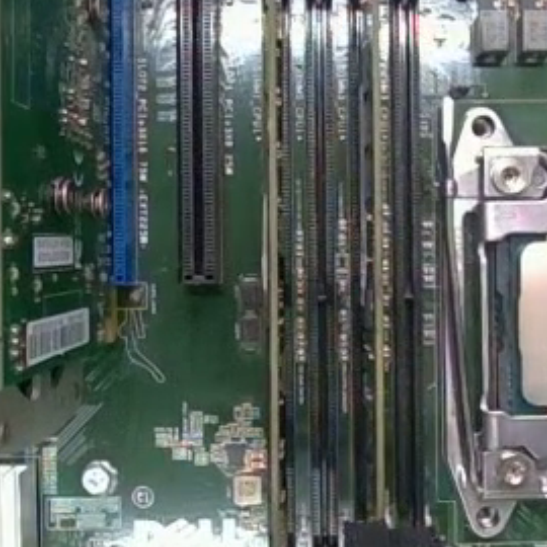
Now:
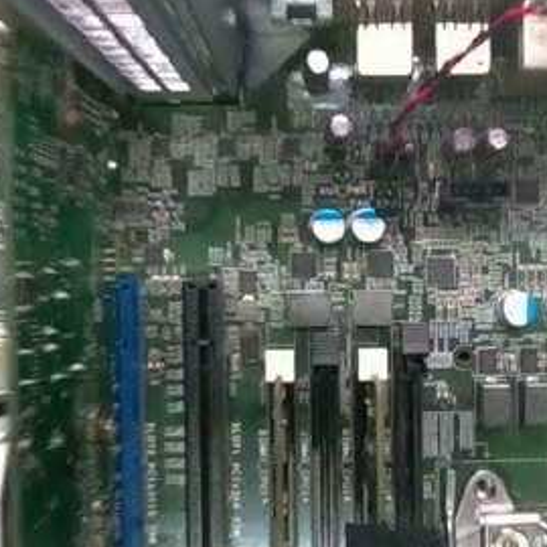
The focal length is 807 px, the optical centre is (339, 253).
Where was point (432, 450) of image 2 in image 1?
[429, 88]
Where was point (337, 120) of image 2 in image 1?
out of view
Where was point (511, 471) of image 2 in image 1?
[509, 111]
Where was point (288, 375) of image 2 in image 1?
out of view
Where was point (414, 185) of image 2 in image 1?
out of view
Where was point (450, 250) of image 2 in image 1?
out of view
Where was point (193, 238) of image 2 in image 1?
out of view
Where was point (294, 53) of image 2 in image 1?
out of view
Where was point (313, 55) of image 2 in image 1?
out of view
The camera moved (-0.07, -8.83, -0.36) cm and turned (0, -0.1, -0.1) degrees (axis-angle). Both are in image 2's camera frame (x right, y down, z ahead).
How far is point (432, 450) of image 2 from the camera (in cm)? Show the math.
In image 1: (429, 88)
Lens distortion: small
With the camera's turn undone = (429, 88) rotated by (0, 0.1, 0.1) degrees = (431, 88)
Parallax in y = 88 - 450 = -362 px
Pixels from centre = 88 - 253 = -165 px
Depth = (focal length × move down - pixels from centre × move ahead) / parallax = (807 × (-8.83) - (-165) × (-0.36)) / (-362) = (-7125.81 - 59.4) / (-362) = -7185.21 / (-362) = 19.8 cm
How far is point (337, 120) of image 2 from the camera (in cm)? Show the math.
In image 1: out of view, so can't triangulate
Depth by eye ≈ 18.6 cm
